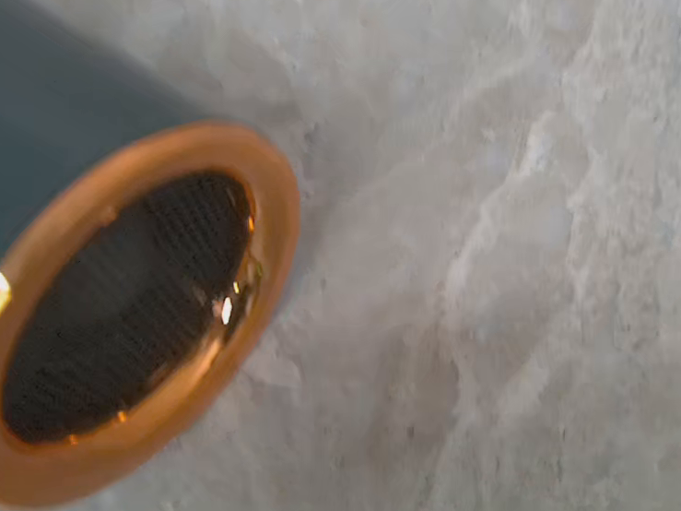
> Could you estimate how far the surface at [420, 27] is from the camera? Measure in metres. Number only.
0.21
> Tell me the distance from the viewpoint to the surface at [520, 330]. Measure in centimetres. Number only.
16
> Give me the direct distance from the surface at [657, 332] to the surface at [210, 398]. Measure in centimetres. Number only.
11
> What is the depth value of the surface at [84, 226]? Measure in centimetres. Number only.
10
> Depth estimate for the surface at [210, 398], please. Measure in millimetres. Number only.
160
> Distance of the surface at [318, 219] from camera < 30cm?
Yes.
